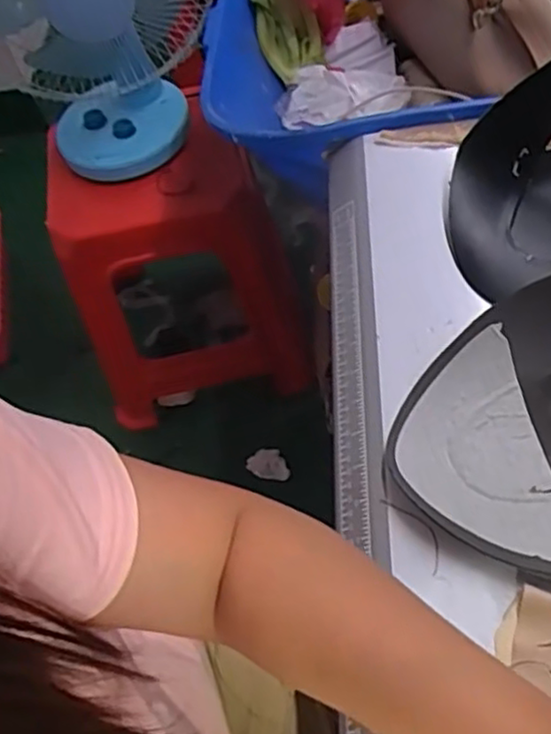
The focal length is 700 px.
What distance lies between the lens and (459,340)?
19.11 inches

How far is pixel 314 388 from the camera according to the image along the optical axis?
134.3 cm

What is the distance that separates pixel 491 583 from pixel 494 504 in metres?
0.048

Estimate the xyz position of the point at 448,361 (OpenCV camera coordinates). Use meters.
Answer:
(0.123, -0.004, 0.486)

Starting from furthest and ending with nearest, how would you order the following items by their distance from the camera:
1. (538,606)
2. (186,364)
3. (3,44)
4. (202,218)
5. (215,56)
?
(186,364)
(202,218)
(3,44)
(215,56)
(538,606)

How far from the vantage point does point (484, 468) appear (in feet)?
1.487

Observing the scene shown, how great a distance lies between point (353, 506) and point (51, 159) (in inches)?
33.24

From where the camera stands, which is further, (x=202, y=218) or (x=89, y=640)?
(x=202, y=218)

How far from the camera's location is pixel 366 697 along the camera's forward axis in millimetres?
292

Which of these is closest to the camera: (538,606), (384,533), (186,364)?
(538,606)

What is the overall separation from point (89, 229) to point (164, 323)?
0.482 m

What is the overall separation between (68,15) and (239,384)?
2.287ft

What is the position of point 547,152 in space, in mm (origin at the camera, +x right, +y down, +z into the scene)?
(239, -188, 591)

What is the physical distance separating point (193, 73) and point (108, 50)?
184mm

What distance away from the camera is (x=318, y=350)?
1290mm

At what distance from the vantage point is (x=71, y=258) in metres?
1.089

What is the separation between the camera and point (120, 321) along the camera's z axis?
121.0cm

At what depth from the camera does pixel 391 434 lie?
1.564 feet

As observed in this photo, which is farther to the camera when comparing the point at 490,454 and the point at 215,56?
the point at 215,56

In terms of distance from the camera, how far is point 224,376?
1318 millimetres

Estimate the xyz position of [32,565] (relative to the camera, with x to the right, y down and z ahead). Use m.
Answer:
(-0.095, 0.078, 0.286)

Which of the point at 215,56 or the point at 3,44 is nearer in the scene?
the point at 215,56

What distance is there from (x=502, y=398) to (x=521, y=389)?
0.048 feet
